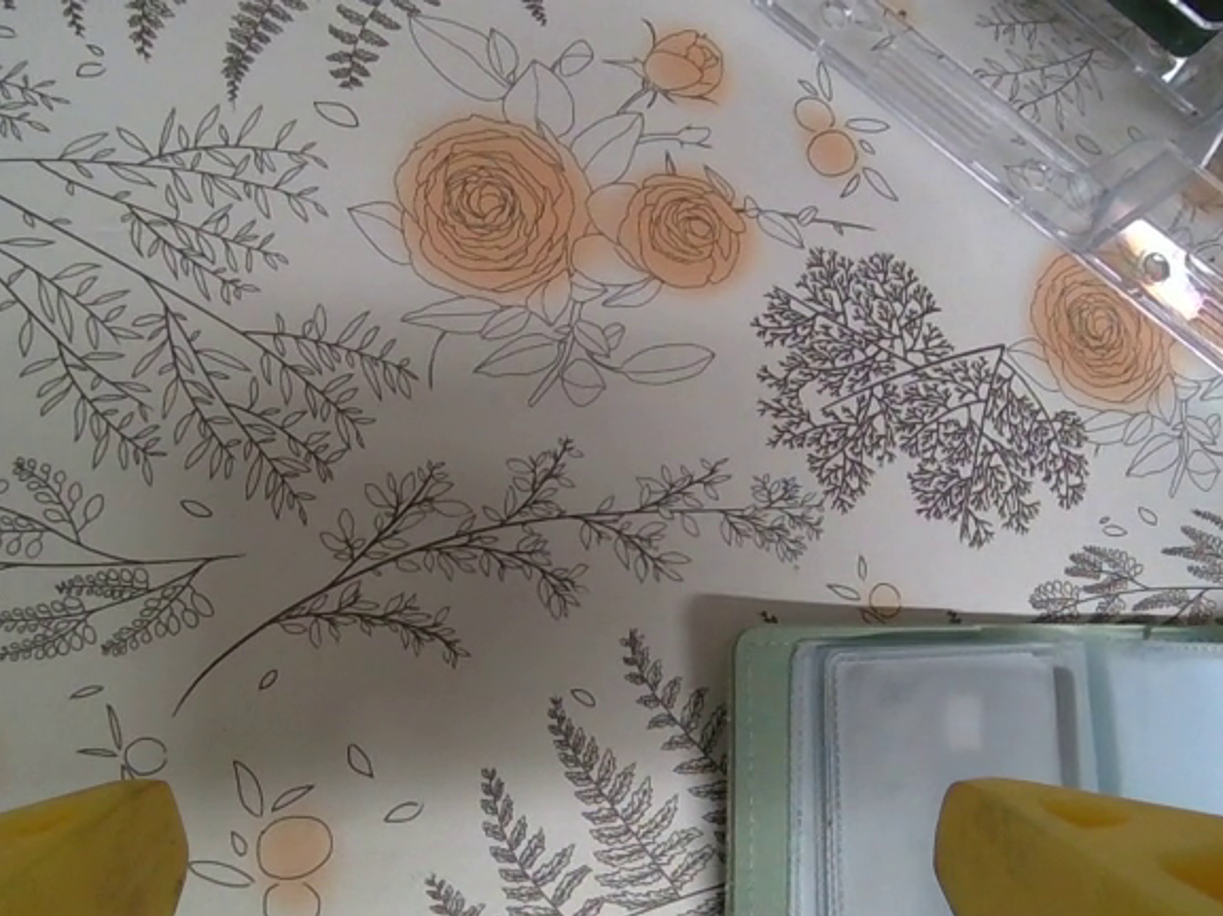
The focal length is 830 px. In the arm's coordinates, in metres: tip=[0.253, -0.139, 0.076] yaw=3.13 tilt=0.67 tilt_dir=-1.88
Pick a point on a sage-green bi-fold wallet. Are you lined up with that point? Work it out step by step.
Sage-green bi-fold wallet: at (950, 743)
Spot straight below the gripper: (513, 753)
Offset right in the picture ≈ 0.085 m
Offset up in the picture ≈ 0.000 m
Picture right, in the arm's axes = (cos(yaw), sin(yaw)) = (cos(3.13), sin(3.13)) = (-1.000, 0.012)
Picture up, in the arm's axes = (-sin(yaw), cos(yaw)) = (-0.012, -1.000)
Move = offset right * picture right + offset up * picture up = 0.085 * (-1.000, 0.012) + 0.000 * (-0.012, -1.000) = (-0.085, 0.001) m
New position = tip + move = (0.253, -0.139) + (-0.085, 0.001) = (0.168, -0.138) m
Length of the move = sqrt((-0.085)^2 + 0.001^2) = 0.085 m
Lined up (within 0.02 m)? 0.085 >= 0.02, so no
